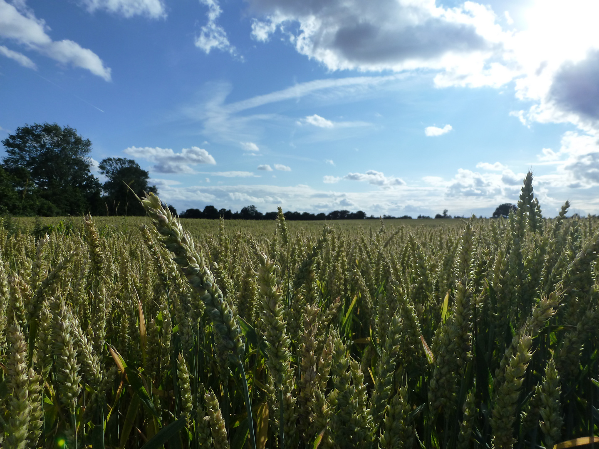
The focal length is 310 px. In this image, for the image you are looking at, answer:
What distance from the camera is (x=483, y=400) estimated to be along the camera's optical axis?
1.61 metres

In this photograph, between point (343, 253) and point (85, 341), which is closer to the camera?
point (85, 341)

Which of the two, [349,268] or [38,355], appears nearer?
[38,355]

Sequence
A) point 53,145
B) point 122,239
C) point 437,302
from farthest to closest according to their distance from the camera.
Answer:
point 53,145, point 122,239, point 437,302

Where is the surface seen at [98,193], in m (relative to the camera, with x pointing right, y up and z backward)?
(-32.09, 5.02, -48.94)

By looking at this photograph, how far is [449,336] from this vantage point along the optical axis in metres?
1.12

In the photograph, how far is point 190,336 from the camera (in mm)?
1494

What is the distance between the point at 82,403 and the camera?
1.60 meters

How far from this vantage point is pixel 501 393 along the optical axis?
0.93 m

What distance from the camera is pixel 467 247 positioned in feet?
5.16

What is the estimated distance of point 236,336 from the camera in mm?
879

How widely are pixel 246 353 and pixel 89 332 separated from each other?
2.78 ft

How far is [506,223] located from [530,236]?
132cm

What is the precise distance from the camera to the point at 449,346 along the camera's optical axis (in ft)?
3.69

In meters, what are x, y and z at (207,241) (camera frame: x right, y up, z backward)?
(-0.87, -0.16, -2.90)

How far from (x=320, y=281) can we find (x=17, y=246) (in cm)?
384

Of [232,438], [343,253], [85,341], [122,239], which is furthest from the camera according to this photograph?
[122,239]

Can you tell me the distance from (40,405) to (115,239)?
159 inches

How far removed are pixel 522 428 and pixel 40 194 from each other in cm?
4863

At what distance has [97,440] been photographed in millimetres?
1089

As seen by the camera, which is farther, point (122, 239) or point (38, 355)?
point (122, 239)

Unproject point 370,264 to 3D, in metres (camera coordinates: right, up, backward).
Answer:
(0.65, -0.37, -2.80)

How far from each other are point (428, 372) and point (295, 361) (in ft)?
2.65
